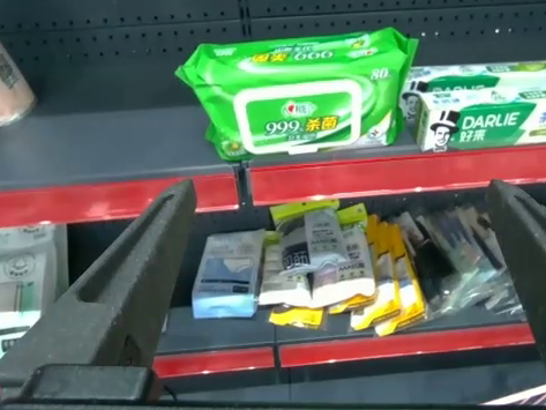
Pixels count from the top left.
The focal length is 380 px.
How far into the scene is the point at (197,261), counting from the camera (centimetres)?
About 83.2 cm
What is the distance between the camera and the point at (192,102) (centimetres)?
About 50.9 cm
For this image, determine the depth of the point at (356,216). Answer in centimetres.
About 79.3 cm
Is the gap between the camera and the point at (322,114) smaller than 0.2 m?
Nope
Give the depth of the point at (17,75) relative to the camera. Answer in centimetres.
About 51.1 cm
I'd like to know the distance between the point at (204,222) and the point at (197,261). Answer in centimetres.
About 8.4 cm
